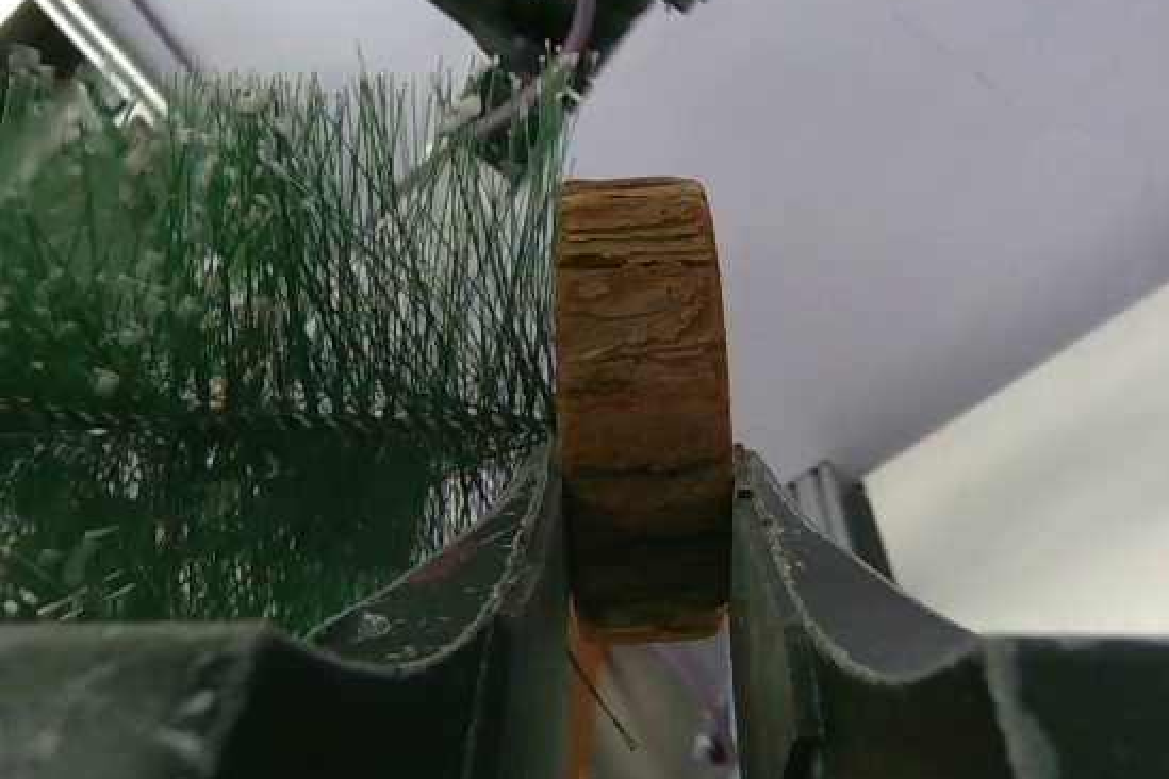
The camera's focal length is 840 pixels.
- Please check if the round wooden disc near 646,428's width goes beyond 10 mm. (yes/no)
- yes
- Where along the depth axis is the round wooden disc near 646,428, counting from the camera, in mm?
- Depth: 125 mm.
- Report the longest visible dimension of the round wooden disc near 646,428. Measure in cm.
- I'd put the round wooden disc near 646,428 at 7.6 cm.
